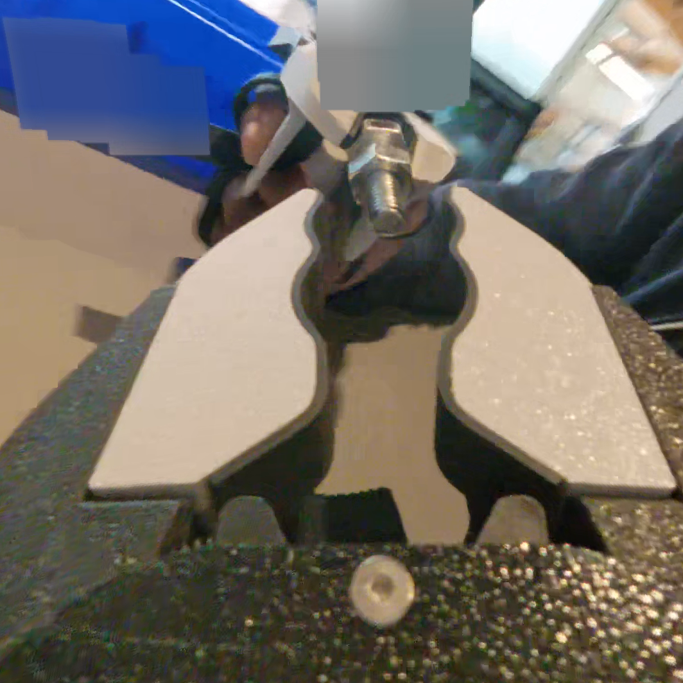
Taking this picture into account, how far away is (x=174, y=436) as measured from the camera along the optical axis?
0.07 m

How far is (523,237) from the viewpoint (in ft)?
0.33

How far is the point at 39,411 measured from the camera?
0.254ft

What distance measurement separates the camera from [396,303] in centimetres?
38.4

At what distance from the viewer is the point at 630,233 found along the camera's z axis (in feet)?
1.23

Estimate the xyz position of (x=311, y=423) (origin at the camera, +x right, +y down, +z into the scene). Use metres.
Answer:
(-0.003, 0.010, 0.074)

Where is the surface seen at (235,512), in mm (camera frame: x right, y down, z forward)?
(-11, 18, 64)

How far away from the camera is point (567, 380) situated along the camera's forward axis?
0.07 metres

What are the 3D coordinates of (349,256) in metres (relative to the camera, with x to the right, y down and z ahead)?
(0.005, -0.038, 0.212)

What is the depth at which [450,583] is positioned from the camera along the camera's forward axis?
0.05 meters

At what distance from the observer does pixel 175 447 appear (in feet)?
0.23

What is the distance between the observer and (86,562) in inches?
2.47
